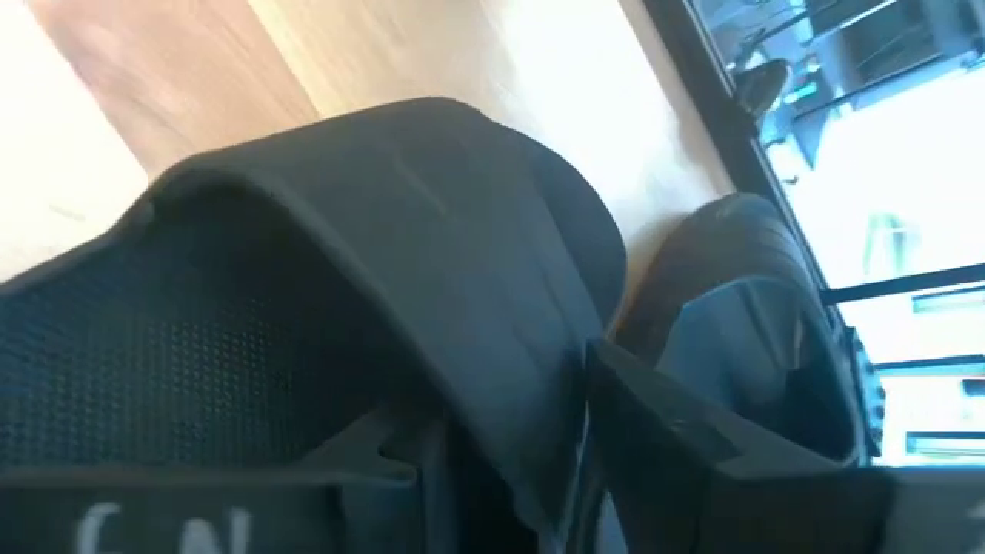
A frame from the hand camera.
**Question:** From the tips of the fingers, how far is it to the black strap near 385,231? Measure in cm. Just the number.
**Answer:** 4.5

